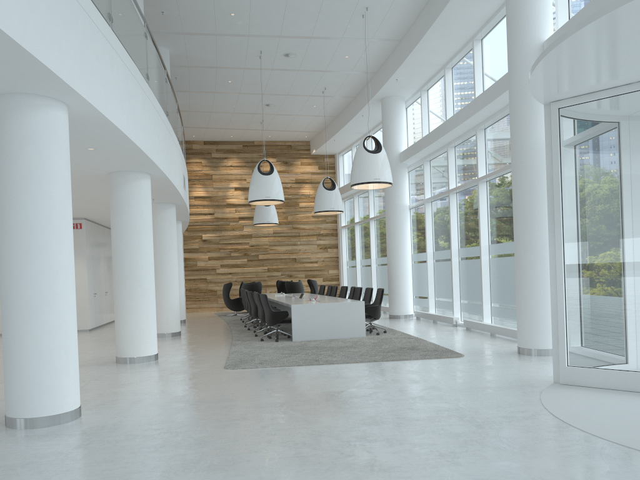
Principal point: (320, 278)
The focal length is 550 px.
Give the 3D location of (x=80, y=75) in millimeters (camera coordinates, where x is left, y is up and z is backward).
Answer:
(2260, 1914, -5241)

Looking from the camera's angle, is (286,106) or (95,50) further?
(286,106)

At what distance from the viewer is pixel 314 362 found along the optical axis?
26.9ft

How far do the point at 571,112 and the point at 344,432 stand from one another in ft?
13.8

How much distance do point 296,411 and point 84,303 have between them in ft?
37.8

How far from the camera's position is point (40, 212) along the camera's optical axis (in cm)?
516

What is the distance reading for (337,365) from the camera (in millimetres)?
7952

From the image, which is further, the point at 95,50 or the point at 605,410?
the point at 95,50

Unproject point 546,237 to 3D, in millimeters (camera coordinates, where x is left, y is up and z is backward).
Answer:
(-3306, 601, -8088)

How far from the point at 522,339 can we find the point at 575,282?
8.09 ft

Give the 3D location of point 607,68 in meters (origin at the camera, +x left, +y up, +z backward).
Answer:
(-2.66, 1.94, -5.12)

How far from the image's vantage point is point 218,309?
71.4 ft

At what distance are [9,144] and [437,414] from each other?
183 inches

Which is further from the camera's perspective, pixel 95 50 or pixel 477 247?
pixel 477 247

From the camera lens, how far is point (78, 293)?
49.5 feet

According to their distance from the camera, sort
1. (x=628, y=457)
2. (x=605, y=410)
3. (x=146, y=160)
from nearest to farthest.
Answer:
(x=628, y=457), (x=605, y=410), (x=146, y=160)

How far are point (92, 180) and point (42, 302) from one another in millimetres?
5033

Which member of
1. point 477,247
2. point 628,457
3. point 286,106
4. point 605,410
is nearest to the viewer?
point 628,457

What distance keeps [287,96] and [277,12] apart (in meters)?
5.37

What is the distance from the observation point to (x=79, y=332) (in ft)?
49.2

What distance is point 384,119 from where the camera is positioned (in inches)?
607

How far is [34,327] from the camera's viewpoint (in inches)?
202

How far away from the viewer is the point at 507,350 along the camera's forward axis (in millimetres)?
8752
